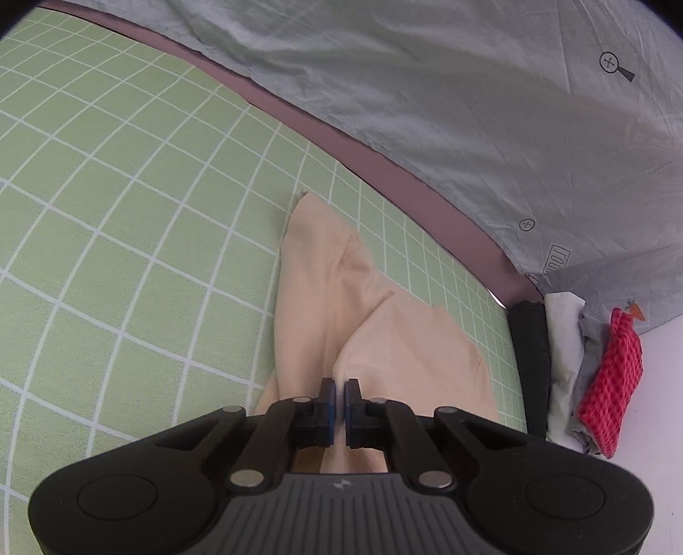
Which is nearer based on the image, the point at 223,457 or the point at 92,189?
the point at 223,457

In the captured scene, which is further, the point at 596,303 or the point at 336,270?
the point at 596,303

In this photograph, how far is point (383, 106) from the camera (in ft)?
0.96

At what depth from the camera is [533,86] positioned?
0.754ft

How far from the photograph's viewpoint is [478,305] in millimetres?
462

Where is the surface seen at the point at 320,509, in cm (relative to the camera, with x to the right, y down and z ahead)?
(-0.4, 3.7, 5.2)

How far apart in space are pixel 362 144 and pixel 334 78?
0.08 m

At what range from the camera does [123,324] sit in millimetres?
131

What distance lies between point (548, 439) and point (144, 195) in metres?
0.60

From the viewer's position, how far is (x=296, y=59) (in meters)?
0.24

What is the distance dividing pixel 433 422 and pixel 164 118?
0.869 feet

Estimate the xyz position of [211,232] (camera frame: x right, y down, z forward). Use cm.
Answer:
(-8.2, -5.1, 18.6)

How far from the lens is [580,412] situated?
0.36 metres

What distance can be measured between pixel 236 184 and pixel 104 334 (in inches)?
5.71

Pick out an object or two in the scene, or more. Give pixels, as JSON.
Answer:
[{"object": "peach garment", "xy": [375, 337]}]

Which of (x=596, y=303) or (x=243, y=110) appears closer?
(x=243, y=110)

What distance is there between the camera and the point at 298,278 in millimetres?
202

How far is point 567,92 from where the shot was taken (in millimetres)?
217
